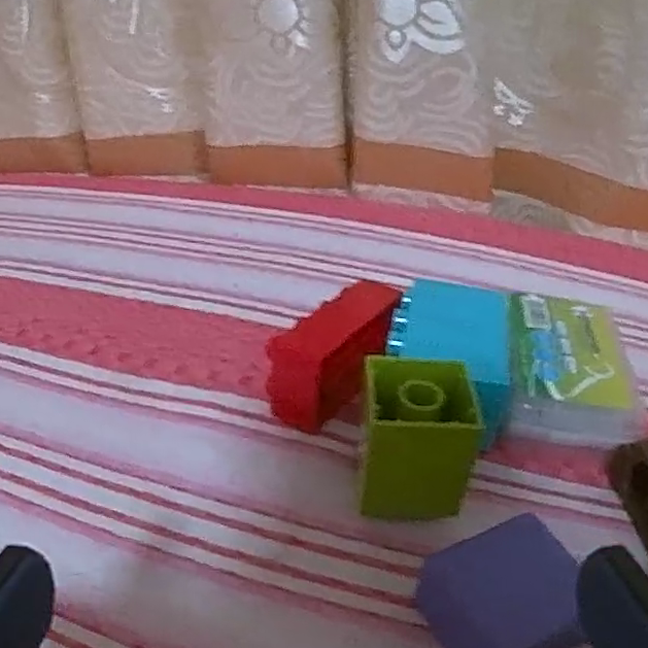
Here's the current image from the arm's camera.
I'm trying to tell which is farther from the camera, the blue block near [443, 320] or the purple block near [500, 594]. The blue block
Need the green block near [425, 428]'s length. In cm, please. 4.9cm
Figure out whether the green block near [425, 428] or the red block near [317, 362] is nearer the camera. The green block
